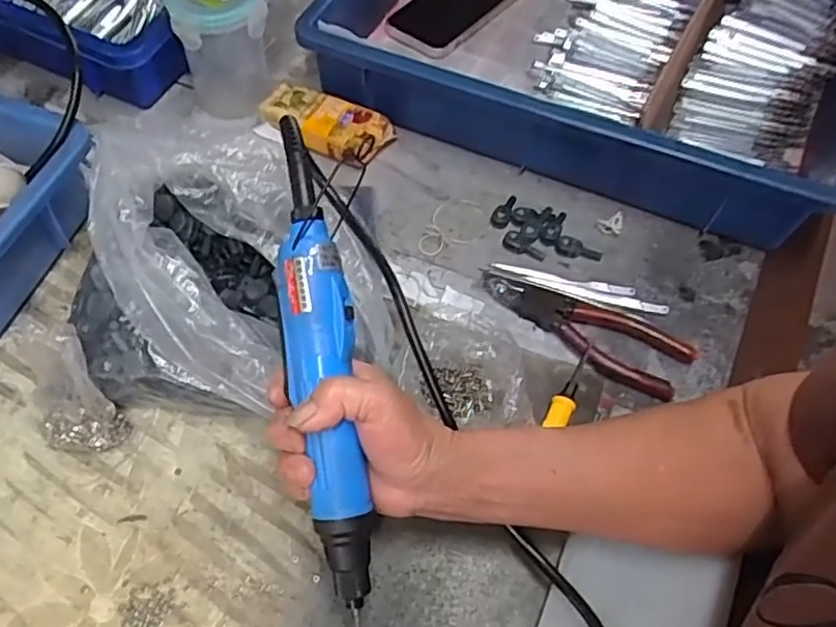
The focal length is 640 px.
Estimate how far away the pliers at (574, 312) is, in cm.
46.2
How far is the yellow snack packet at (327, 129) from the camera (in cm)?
55.9
